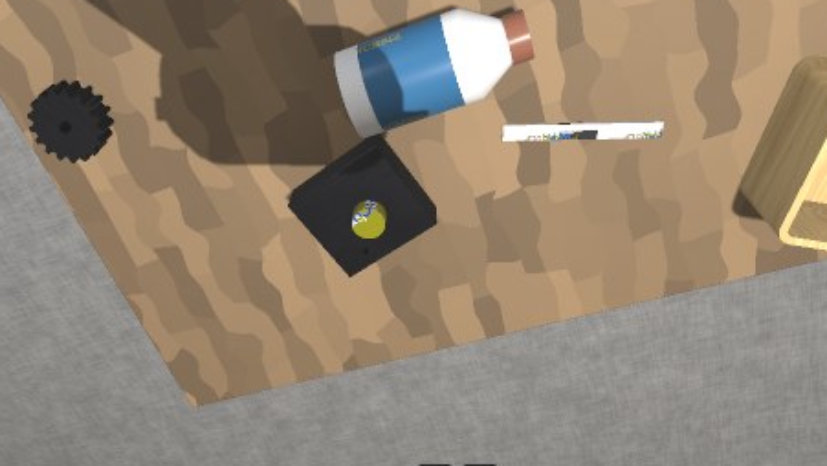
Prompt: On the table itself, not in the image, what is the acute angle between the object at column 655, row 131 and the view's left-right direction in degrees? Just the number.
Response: 1

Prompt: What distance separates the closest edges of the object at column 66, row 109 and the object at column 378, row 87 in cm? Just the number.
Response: 17

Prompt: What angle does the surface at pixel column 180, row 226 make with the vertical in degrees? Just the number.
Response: 90

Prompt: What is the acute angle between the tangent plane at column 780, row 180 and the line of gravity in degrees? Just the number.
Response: 0

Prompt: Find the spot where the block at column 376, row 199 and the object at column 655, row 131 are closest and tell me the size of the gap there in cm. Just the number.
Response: 7

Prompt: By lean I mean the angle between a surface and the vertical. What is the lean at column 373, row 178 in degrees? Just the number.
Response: 90

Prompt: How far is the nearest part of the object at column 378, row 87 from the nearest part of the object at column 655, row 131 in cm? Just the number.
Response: 4

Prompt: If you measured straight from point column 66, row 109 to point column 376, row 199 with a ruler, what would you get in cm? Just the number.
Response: 22

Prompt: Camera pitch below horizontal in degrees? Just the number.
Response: 62

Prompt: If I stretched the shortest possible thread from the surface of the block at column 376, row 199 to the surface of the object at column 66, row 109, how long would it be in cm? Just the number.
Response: 14

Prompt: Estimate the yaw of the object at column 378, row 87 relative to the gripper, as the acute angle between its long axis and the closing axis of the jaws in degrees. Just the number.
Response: 20

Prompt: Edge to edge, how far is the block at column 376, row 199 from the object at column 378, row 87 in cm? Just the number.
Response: 1

